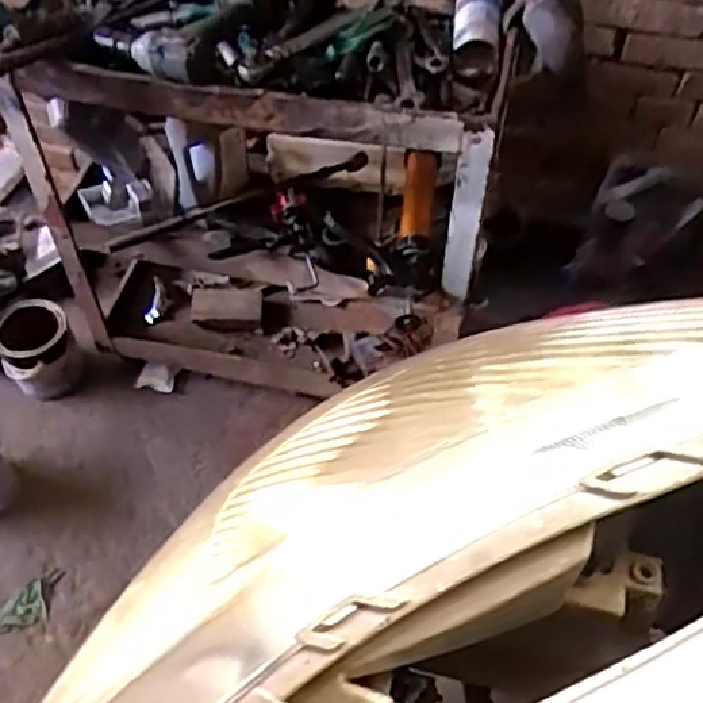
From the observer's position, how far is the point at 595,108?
5.504 ft

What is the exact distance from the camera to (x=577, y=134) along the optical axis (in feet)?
5.721

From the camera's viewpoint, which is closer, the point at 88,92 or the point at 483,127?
the point at 483,127

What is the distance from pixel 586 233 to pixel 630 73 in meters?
0.378

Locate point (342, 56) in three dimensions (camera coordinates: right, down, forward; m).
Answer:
(-0.015, -0.400, 1.101)

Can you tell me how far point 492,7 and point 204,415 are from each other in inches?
38.01

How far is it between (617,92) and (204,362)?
0.979 meters

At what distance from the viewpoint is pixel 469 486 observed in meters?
0.362

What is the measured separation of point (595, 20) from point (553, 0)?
477mm

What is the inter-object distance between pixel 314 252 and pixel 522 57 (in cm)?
44.7

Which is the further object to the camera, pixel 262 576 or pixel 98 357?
pixel 98 357

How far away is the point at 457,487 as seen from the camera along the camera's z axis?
14.37 inches

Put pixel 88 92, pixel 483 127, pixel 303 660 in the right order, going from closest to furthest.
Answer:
pixel 303 660
pixel 483 127
pixel 88 92

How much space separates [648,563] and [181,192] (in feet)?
3.782

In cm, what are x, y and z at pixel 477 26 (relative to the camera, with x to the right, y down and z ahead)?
(17.3, -45.2, 115.2)

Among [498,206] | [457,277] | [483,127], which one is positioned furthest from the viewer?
[498,206]

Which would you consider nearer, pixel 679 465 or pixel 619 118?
pixel 679 465

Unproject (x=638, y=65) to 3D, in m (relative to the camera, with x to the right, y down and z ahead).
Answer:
(0.533, -0.534, 1.577)

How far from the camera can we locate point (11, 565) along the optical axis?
4.802 feet

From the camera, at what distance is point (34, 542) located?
58.78 inches

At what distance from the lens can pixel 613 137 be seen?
1.706 m

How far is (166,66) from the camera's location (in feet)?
3.471

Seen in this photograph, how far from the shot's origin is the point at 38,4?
1.175 meters
